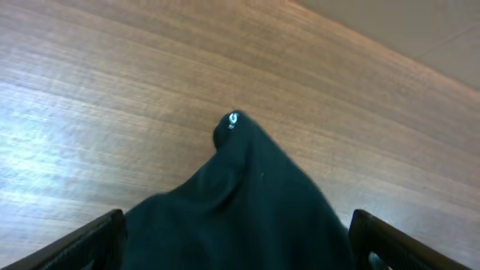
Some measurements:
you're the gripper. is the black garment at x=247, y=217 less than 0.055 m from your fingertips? no
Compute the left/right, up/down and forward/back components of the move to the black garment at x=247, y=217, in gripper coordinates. 0.006 m right, then 0.065 m down, then 0.067 m forward
